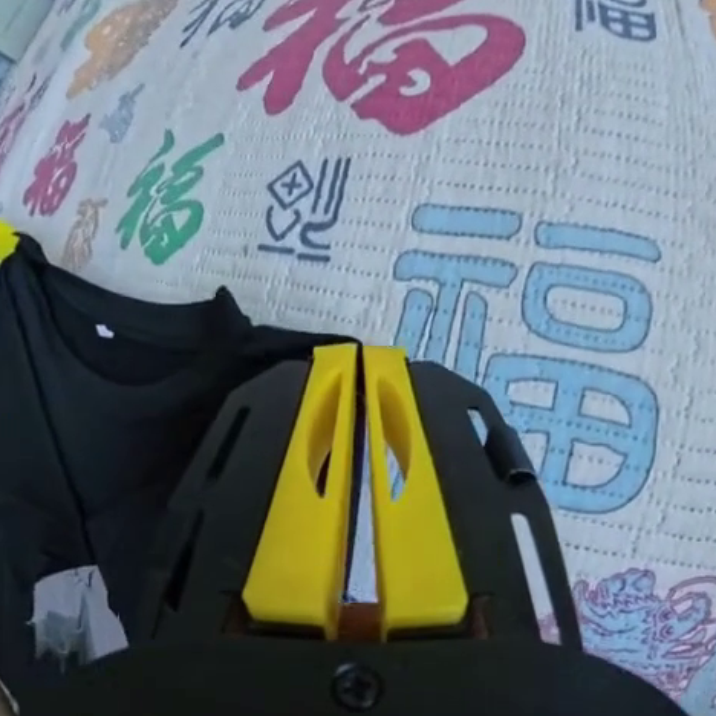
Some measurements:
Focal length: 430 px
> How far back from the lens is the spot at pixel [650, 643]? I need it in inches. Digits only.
5.4
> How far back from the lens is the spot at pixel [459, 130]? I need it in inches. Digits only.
7.7
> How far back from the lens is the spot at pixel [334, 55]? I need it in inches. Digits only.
9.2
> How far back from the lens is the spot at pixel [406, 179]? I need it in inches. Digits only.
8.0
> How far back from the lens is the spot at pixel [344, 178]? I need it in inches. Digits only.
8.5
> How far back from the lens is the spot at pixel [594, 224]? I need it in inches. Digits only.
6.7
